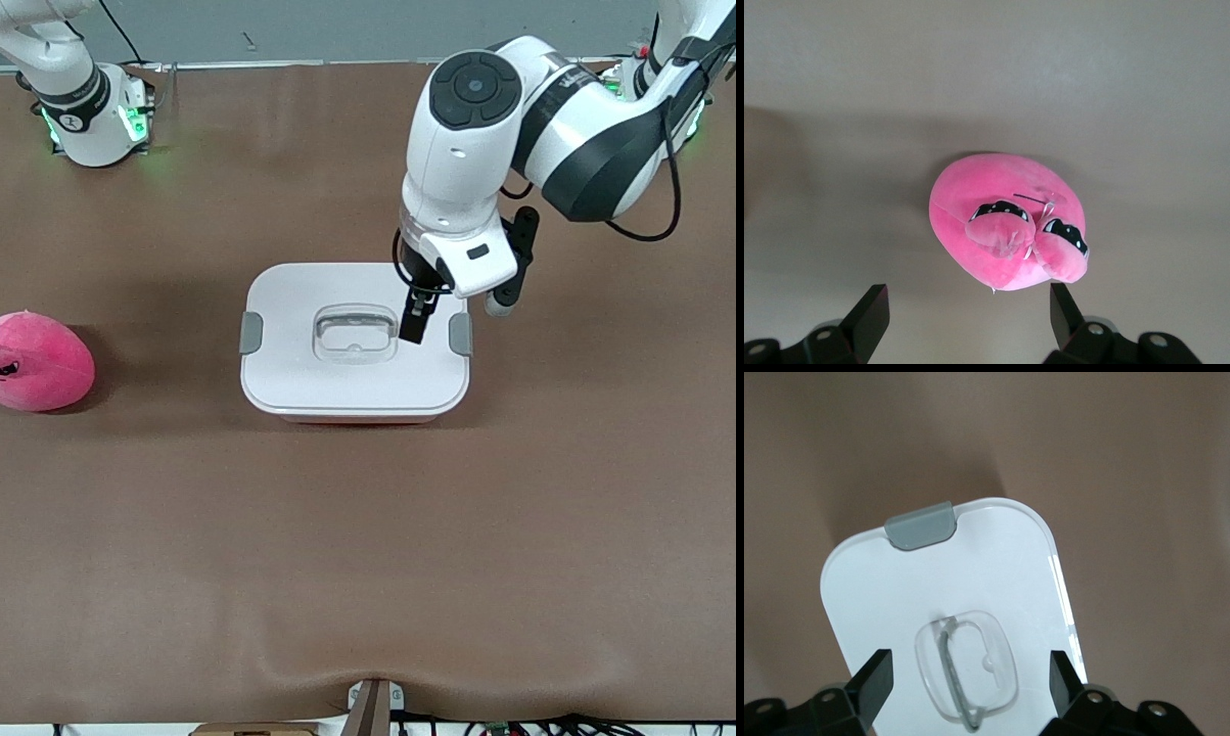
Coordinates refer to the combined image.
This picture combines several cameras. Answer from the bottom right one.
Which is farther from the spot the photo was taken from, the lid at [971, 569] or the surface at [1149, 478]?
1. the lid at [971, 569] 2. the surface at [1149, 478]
2.
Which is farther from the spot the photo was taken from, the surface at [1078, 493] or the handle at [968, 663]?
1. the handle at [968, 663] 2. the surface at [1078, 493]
2.
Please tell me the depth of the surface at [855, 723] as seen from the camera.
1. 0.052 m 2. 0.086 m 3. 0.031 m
2.
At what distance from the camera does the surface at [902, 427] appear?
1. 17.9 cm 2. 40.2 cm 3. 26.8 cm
2.
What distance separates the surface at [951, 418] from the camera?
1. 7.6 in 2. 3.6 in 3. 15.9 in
3.
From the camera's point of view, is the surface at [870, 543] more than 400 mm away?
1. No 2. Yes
1.
